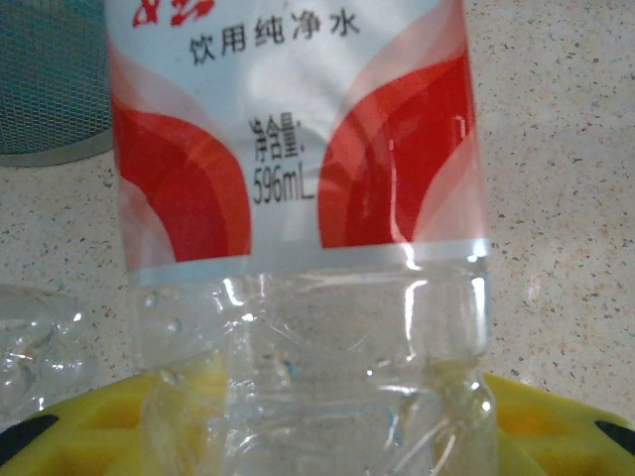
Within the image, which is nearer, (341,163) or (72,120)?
(341,163)

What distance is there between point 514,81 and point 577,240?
0.107 metres

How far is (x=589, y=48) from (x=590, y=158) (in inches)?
3.25

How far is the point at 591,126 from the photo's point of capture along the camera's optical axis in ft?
0.761

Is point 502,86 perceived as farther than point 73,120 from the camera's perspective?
Yes

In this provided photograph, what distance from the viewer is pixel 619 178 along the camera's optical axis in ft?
0.725

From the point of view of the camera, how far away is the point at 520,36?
0.832 feet

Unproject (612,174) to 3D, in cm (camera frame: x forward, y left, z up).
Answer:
(22.2, -17.2, 3.7)

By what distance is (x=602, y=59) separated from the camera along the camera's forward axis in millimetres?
247

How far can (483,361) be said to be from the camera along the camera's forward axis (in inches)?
7.59

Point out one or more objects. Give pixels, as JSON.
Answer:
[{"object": "bottle", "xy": [299, 188]}]

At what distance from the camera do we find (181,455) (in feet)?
0.217

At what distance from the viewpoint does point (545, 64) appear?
24.6 centimetres

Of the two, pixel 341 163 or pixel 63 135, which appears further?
pixel 63 135

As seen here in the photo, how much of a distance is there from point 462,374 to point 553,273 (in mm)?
156

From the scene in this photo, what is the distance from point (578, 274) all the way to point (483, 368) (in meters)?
0.074

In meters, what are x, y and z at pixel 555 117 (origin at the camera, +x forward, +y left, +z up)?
(0.234, -0.146, 0.074)

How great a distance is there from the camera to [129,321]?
20.0 centimetres
